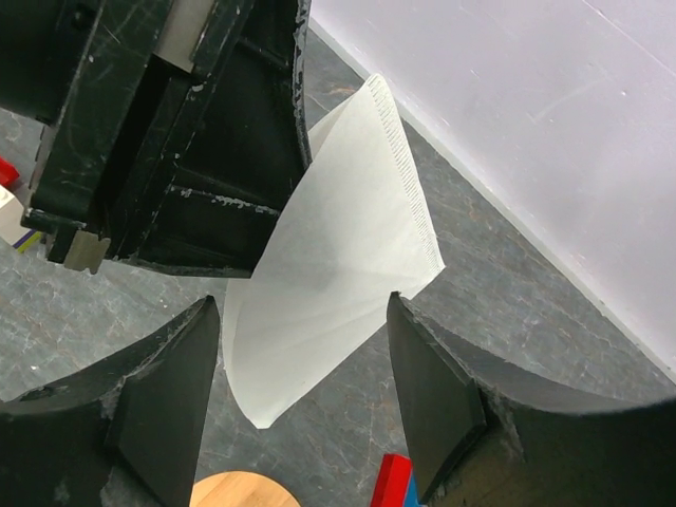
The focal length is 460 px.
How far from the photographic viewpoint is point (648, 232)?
0.525m

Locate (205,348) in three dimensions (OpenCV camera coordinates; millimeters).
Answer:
(-37, 26, 124)

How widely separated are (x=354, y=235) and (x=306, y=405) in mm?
339

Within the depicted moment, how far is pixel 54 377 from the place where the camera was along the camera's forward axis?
1.358ft

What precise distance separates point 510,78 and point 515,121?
0.052 meters

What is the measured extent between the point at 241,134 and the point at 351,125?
0.127 ft

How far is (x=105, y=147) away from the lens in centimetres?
8.3

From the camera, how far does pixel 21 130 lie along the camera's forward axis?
1.659 feet

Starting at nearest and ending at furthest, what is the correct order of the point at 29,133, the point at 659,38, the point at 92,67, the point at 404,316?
the point at 92,67
the point at 404,316
the point at 659,38
the point at 29,133

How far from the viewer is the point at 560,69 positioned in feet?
1.629

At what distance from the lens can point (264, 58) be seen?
4.35 inches

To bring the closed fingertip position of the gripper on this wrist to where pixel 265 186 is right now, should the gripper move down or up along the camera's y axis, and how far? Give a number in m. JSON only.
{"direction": "up", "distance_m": 0.037}

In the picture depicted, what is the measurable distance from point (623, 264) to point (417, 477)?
556 mm

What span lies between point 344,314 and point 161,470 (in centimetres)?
10.2

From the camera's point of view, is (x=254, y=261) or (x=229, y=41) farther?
(x=254, y=261)

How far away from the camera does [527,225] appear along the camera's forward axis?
2.028 ft

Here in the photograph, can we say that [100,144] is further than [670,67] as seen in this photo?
No

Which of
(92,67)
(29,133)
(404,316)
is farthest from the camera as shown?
(29,133)

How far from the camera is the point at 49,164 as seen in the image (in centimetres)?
8.0

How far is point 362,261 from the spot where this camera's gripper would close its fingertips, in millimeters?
36

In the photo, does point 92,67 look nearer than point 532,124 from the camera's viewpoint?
Yes

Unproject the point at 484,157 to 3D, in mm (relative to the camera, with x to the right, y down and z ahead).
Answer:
(194, -128, 623)

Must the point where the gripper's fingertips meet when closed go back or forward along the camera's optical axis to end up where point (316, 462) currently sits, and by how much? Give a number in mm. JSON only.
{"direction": "forward", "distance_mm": 293}

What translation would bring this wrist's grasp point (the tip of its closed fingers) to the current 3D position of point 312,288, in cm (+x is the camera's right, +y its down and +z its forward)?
(0.2, -0.4, 1.6)

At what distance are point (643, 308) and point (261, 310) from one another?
0.578m

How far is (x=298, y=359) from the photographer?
0.179 metres

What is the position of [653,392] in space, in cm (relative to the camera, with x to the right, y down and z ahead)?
(37.4, 16.5, 56.5)
